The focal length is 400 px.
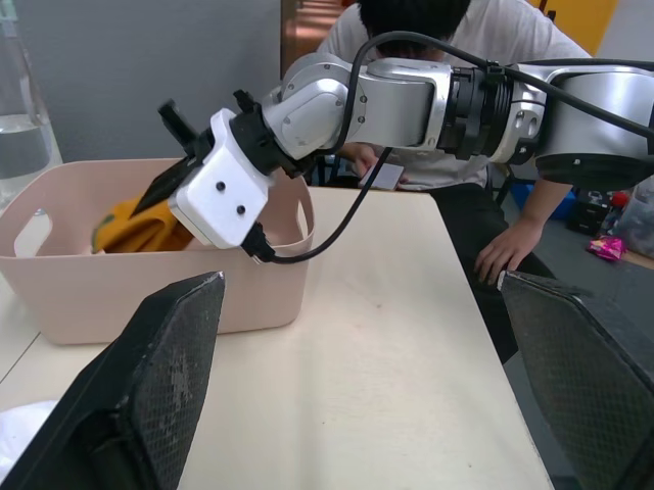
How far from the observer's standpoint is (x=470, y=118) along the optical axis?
0.868ft

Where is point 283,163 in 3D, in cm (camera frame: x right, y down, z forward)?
(-3.0, -5.4, 27.6)

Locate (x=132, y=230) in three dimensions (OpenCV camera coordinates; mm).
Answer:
(-148, -10, 304)

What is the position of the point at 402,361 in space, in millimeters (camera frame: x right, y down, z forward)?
(62, 99, 336)

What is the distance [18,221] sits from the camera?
32.6 cm

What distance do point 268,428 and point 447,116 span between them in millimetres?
246

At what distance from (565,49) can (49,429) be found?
103.0cm

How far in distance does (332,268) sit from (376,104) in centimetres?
21.4

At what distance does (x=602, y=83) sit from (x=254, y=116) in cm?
21.4

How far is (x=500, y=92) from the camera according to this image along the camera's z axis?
0.256 metres

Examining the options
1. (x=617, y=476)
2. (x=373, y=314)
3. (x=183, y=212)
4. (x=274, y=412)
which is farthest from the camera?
(x=373, y=314)

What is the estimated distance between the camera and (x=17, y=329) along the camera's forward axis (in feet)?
1.142

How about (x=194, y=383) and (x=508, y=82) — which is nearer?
(x=194, y=383)

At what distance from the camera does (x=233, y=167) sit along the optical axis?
248 millimetres

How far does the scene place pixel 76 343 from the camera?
0.320 meters

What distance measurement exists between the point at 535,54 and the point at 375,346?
0.789 meters

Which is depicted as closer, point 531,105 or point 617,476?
point 617,476

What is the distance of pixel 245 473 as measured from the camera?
0.839 ft

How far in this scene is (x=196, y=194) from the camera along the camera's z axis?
0.222 meters

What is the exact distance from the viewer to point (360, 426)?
0.938 feet

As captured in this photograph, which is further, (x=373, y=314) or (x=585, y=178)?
(x=373, y=314)

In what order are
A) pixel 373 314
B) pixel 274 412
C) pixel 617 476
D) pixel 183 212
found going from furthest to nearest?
1. pixel 373 314
2. pixel 274 412
3. pixel 183 212
4. pixel 617 476

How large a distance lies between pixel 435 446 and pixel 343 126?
0.225 metres
